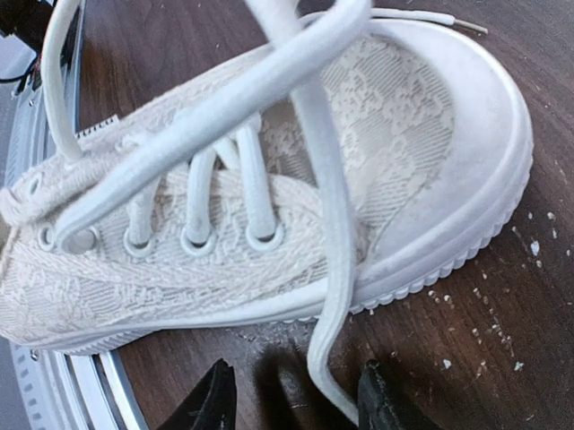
(1) Which is nearer to us in this shot, the surface at (172, 361) or the surface at (475, 50)?
Solution: the surface at (475, 50)
(2) Which is nearer to us in this shot, the surface at (352, 81) or the surface at (66, 241)?
Solution: the surface at (66, 241)
(3) Which is nearer to us in this shot, the surface at (468, 379) or the surface at (81, 356)?
Solution: the surface at (468, 379)
(4) Tell me the distance from the camera to the surface at (100, 107).
Solution: 19.4cm
(5) How far apart are the surface at (352, 81) and the surface at (172, 361) in real space, point to point?
Solution: 13.1cm
